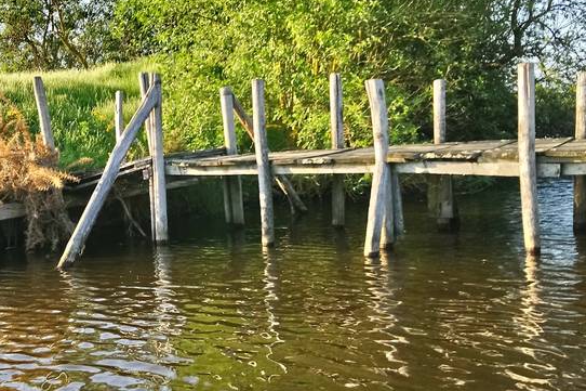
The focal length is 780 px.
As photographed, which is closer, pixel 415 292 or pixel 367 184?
pixel 415 292

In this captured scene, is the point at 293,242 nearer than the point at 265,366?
No

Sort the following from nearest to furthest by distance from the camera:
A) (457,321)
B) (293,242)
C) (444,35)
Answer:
(457,321)
(293,242)
(444,35)

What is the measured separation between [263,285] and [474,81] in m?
8.99

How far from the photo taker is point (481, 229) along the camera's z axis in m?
14.0

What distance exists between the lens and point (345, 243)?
1317cm

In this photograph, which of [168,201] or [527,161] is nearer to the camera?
[527,161]

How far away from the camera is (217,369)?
6.74 m

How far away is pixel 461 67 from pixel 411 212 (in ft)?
10.7

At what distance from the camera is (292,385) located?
6218mm

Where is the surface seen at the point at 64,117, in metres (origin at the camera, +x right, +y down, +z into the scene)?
(-6.00, -2.04, 20.54)

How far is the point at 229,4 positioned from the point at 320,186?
4736 millimetres

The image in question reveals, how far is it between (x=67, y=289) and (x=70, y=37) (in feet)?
88.8

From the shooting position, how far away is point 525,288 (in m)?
9.11

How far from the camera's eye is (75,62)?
35728mm

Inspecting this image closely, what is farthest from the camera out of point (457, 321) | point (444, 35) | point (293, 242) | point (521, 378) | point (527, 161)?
point (444, 35)

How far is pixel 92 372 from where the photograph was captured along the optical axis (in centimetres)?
692

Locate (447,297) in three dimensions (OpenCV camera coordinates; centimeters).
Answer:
(174, 114, 885)

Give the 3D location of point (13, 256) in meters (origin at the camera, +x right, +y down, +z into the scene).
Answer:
(-4.96, 1.07, 13.93)

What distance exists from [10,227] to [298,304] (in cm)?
787

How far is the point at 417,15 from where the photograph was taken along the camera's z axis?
620 inches

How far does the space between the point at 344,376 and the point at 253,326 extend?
1.99 meters

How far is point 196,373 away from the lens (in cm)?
669
